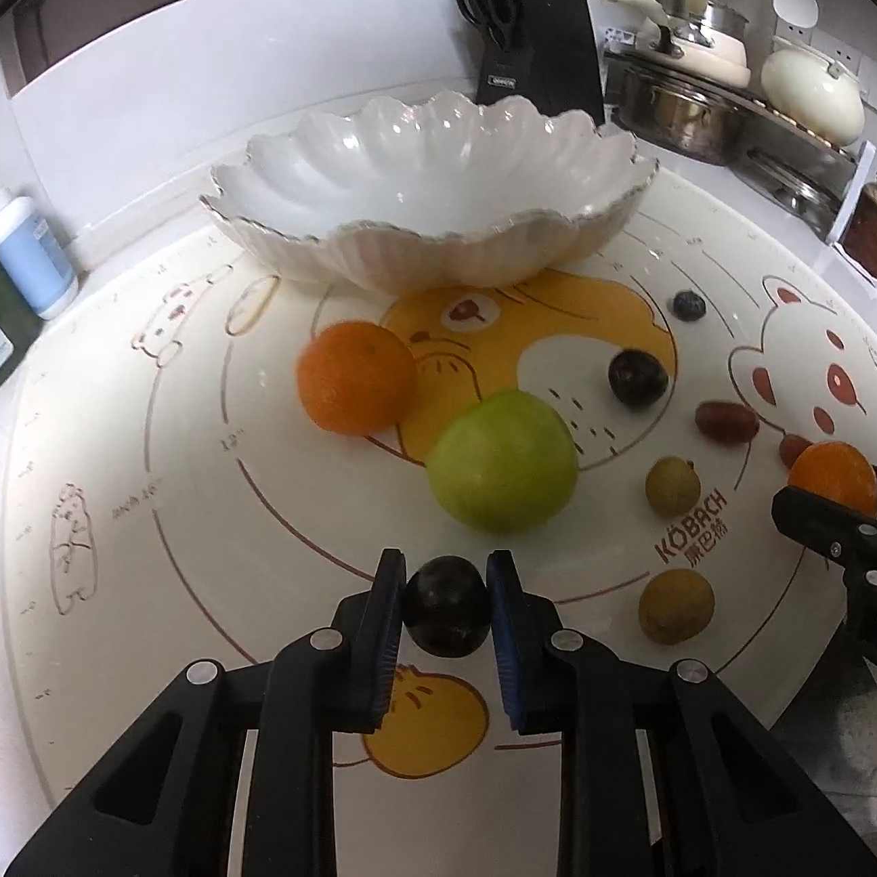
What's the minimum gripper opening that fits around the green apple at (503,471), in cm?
Roughly 4.7 cm.
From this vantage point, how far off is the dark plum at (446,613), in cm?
Roughly 10.6 cm.
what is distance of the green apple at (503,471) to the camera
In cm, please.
Roughly 11.8 cm.
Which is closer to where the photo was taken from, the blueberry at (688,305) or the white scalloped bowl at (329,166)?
The blueberry.
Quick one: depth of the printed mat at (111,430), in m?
Roughly 0.180 m.
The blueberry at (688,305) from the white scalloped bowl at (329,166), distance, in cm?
Roughly 28.7 cm.
